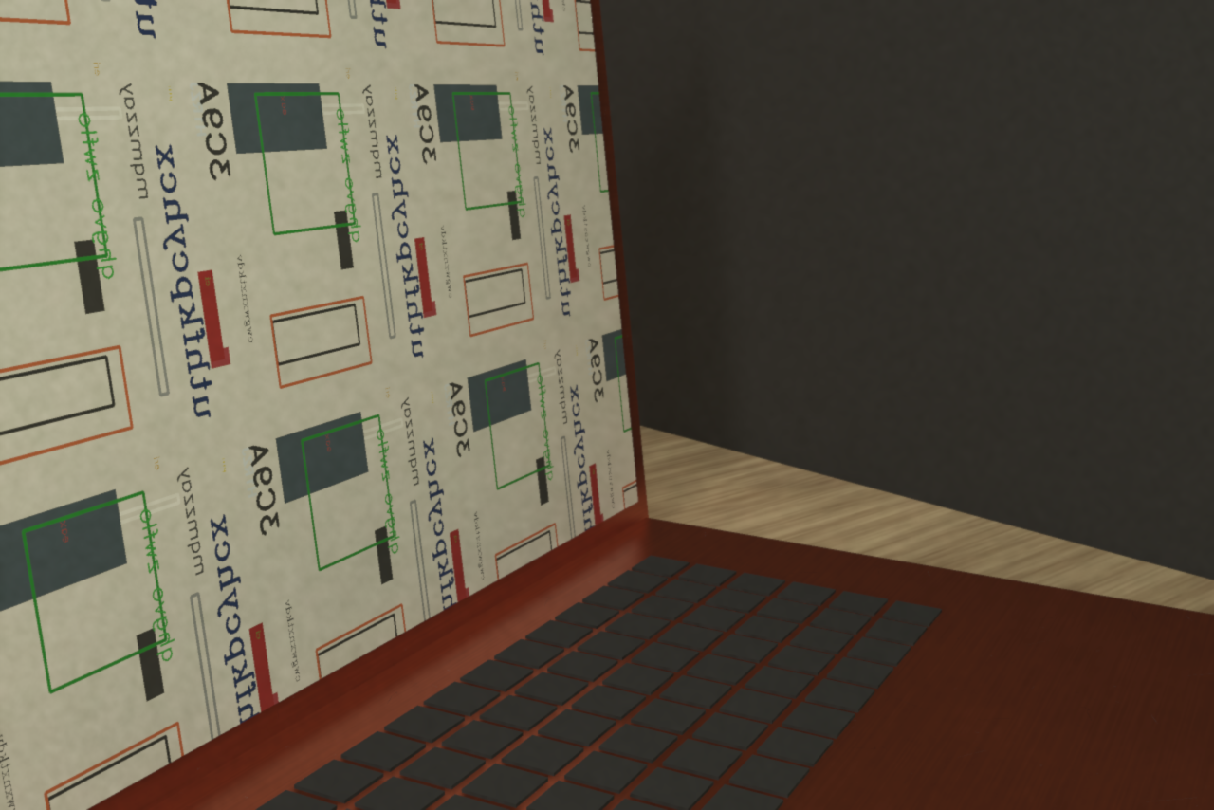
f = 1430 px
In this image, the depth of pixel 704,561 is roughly 0.537 meters.
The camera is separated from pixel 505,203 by 0.495 meters.
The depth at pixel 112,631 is 0.339 meters.
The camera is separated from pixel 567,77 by 0.533 meters.
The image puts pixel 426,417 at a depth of 0.452 meters.
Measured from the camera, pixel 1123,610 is 0.494 meters away.
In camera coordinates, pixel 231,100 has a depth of 0.376 meters.
